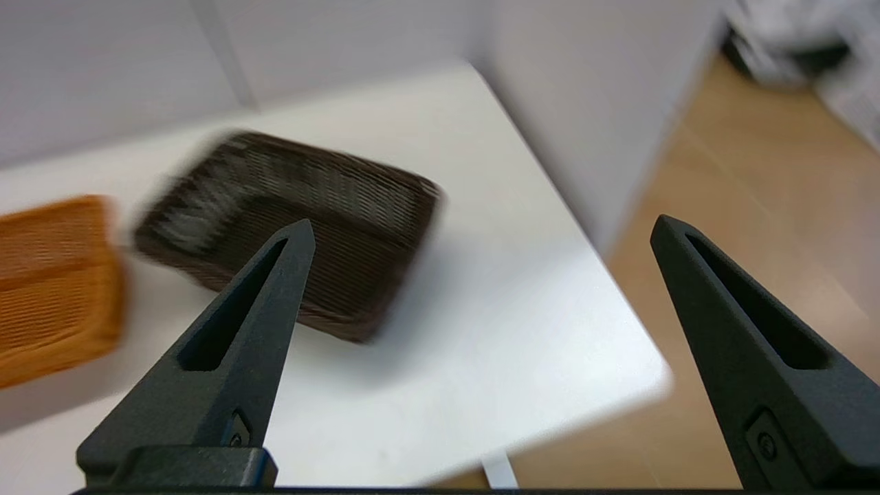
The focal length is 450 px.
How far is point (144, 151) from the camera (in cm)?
68.3
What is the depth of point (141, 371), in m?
0.487
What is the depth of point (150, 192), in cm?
63.6
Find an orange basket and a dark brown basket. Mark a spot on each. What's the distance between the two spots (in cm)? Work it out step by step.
Orange basket: pixel (47, 275), depth ≈ 55.3 cm
Dark brown basket: pixel (303, 206), depth ≈ 59.2 cm
Offset across the image ≈ 32.2 cm
Depth offset = 59.2 − 55.3 = 3.9 cm
Total distance = √(offset across the image² + depth offset²) = √(32.2² + 3.9²) = 32.4 cm
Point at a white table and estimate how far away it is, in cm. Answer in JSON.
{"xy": [480, 309], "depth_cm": 51.2}
